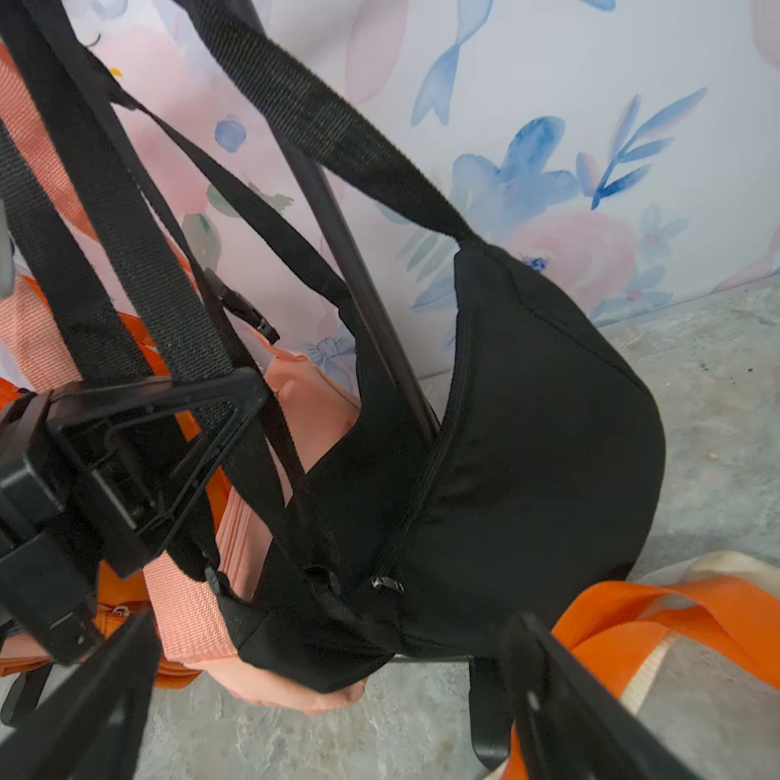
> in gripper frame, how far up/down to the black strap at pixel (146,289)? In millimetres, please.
up 43mm
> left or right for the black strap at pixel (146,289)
left
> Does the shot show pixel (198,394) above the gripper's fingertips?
yes
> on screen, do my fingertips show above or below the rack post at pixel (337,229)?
below
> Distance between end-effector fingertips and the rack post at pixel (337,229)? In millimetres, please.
166mm
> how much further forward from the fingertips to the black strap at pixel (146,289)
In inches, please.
4.4in
